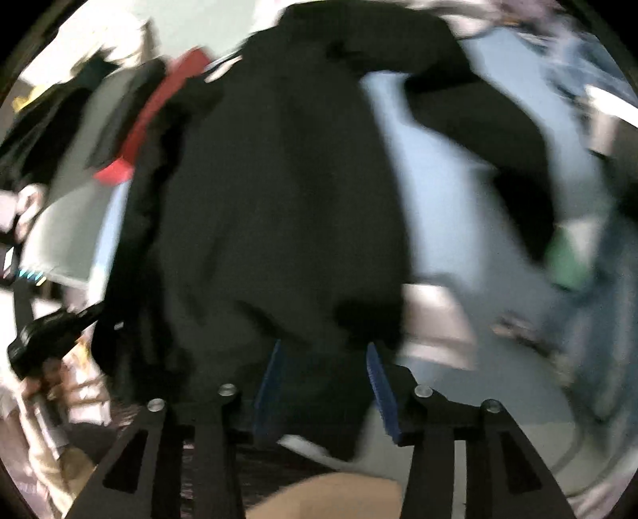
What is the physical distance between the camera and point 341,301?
163 millimetres

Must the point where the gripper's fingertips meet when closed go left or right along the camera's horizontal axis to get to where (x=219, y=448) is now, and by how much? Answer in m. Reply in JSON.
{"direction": "left", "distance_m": 0.028}

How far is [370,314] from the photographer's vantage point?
0.157m

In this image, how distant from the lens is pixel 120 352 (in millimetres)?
222

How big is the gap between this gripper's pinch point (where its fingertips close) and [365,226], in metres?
0.084

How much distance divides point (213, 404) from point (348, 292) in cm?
11.4

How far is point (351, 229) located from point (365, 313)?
0.058 m

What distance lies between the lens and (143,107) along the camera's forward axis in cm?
32.6

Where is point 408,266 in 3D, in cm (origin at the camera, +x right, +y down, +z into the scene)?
(5.8, -0.6, 15.6)

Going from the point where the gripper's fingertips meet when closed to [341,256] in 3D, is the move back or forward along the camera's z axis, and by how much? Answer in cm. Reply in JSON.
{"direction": "forward", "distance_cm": 3.7}

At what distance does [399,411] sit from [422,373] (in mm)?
89

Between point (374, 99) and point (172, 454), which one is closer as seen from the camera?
point (172, 454)

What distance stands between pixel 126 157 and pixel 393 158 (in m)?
0.474

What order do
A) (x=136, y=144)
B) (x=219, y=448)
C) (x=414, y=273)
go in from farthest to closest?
(x=136, y=144), (x=414, y=273), (x=219, y=448)

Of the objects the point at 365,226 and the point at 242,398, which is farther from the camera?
the point at 365,226

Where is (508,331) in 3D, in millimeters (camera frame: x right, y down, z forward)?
(126, 37, 128)

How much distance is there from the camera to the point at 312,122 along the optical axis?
0.180 metres

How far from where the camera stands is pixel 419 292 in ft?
0.500

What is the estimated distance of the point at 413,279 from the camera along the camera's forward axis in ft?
0.507

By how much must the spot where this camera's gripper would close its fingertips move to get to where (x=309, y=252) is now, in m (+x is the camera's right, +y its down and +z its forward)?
(-0.009, -0.053, 0.044)

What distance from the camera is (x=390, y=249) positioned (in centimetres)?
15.9

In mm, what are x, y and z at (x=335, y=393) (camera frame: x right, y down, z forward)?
(10, 76, 148)

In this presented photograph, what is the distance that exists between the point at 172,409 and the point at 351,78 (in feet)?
0.866

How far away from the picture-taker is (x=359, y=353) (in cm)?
15.2

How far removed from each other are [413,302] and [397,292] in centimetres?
1.3

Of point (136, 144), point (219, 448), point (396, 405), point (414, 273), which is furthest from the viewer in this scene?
point (136, 144)

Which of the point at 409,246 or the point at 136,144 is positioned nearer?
the point at 409,246
